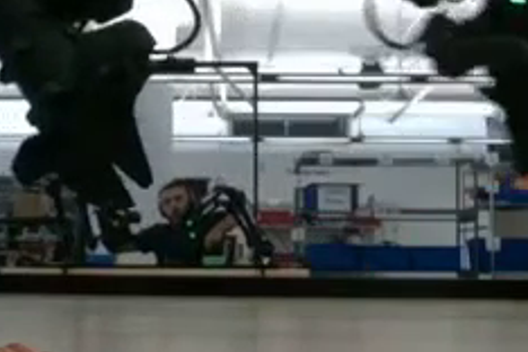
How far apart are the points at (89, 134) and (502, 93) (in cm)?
31.8
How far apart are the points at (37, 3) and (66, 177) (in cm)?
13.7
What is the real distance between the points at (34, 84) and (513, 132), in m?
0.370
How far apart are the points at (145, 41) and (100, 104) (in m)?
0.058
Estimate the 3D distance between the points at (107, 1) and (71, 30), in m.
0.058
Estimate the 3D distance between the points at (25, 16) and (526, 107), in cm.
39.0
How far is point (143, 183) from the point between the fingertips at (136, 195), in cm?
2.4
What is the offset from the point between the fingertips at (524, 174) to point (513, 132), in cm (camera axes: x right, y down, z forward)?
-1.4, -3.3, -1.2
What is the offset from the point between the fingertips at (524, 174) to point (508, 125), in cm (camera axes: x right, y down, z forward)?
-1.7, -3.9, -1.1
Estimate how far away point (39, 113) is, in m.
0.565
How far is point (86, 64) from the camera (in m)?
0.493
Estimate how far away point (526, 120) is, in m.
0.567
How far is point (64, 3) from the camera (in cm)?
60.3
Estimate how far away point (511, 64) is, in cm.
50.2
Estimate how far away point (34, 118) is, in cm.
56.9
